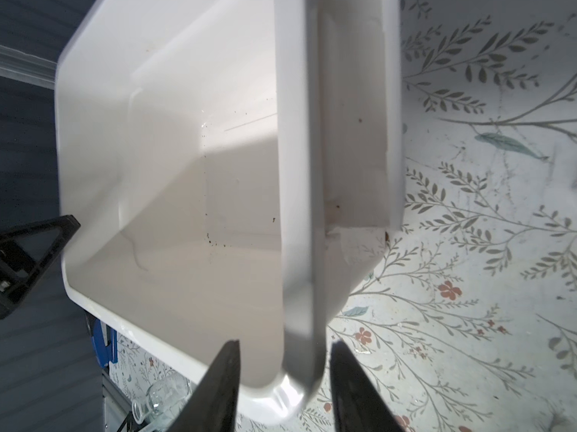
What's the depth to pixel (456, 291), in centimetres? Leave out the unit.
20.6
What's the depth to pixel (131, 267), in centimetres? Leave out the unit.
30.7
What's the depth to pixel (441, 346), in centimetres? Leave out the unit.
21.4
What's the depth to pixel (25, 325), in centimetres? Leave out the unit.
59.5
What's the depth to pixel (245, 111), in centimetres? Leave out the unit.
33.5
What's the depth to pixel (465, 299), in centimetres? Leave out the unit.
20.3
